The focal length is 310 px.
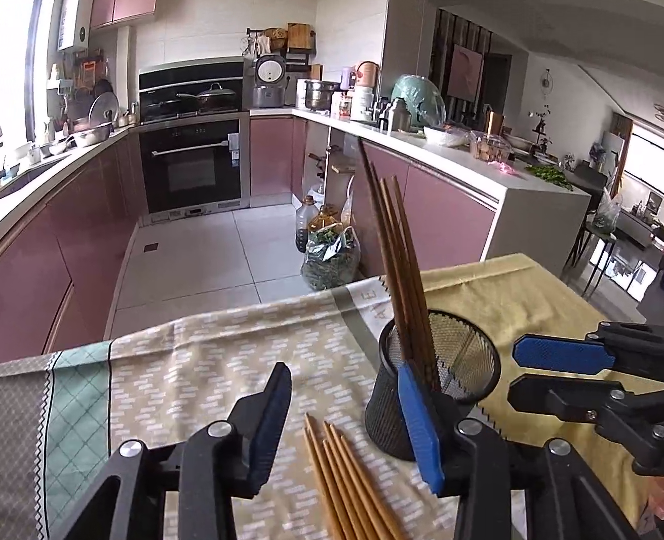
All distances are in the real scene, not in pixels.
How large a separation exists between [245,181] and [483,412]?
2.363m

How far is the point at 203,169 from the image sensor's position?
6.947ft

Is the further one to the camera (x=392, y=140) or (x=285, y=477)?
(x=392, y=140)

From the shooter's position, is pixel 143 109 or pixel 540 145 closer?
pixel 143 109

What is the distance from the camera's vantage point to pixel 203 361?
0.931 ft

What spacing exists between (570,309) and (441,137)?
2.777 ft

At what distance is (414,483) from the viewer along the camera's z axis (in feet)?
0.651

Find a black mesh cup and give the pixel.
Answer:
[462, 363]

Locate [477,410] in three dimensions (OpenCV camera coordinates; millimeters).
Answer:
(141, 135, 257)

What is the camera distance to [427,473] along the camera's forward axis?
2.58 inches

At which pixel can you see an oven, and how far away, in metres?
(194, 165), 2.070 metres

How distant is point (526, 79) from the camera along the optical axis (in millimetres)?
3247

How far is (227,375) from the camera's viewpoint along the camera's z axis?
0.279 metres

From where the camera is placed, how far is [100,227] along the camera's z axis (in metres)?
1.222

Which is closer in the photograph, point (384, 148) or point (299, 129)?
point (384, 148)

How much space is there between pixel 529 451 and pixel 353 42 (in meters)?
2.335

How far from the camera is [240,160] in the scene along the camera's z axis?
2.189 m

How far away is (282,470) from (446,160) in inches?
34.78

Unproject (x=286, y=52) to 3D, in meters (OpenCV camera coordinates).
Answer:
(-0.416, -1.918, 2.238)
